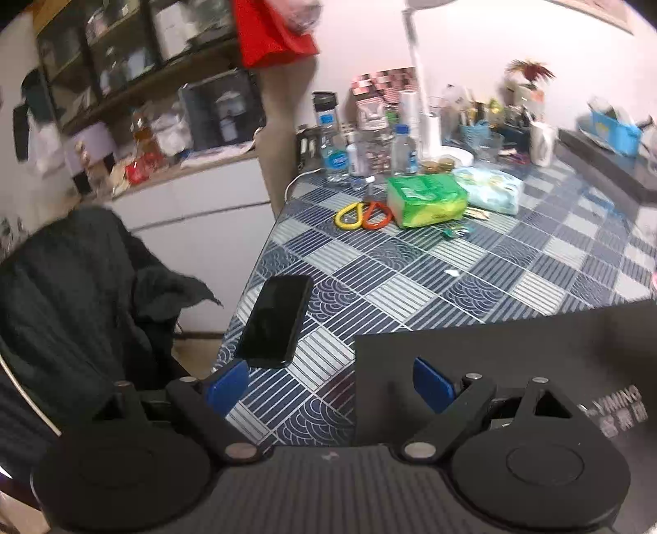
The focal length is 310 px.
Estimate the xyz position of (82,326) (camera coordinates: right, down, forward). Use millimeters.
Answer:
(-334, 52, 311)

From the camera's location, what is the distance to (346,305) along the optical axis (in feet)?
1.391

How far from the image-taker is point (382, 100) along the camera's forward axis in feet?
2.753

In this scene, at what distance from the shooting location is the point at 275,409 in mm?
321

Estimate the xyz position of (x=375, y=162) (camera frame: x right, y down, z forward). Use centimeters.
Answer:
(10.9, -30.1, 68.4)

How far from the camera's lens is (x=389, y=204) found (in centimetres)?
56.6

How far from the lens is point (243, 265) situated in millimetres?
1014

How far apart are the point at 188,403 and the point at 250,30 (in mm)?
840

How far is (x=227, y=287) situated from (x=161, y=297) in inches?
26.07

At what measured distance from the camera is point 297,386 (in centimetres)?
34.0

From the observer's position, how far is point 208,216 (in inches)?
35.13

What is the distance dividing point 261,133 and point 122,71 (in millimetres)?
716

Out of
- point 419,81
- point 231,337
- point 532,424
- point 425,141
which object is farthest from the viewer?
point 425,141

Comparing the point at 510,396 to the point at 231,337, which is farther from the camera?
the point at 231,337

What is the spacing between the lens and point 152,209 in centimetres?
88.7

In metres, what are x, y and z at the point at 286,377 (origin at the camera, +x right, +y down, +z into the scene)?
(-0.052, 0.106, 0.351)

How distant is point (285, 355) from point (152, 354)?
206 millimetres

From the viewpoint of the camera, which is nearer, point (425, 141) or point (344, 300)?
point (344, 300)

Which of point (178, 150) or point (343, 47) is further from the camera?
point (178, 150)

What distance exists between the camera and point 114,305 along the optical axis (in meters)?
0.361

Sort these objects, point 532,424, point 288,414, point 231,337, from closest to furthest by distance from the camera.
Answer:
point 532,424
point 288,414
point 231,337

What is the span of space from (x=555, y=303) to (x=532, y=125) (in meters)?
0.622

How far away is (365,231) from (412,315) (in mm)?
219
